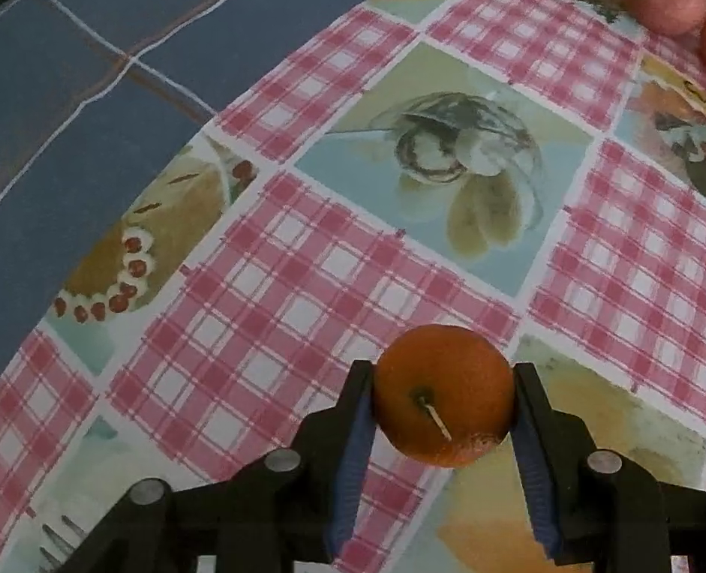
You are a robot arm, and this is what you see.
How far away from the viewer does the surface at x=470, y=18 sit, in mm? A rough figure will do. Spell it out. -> Two hundred forty-six millimetres.
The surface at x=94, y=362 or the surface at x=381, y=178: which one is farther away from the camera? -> The surface at x=381, y=178.
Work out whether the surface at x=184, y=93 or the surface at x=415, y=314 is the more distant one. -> The surface at x=184, y=93.
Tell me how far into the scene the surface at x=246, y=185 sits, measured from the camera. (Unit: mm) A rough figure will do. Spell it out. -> One hundred ninety-six millimetres.
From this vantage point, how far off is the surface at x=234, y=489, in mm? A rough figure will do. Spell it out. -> Seventy-five millimetres.
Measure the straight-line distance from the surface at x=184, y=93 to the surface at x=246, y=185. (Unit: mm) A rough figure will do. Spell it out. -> Seventy-two millimetres.
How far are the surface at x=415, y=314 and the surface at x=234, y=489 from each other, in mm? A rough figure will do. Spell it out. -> One hundred sixteen millimetres.
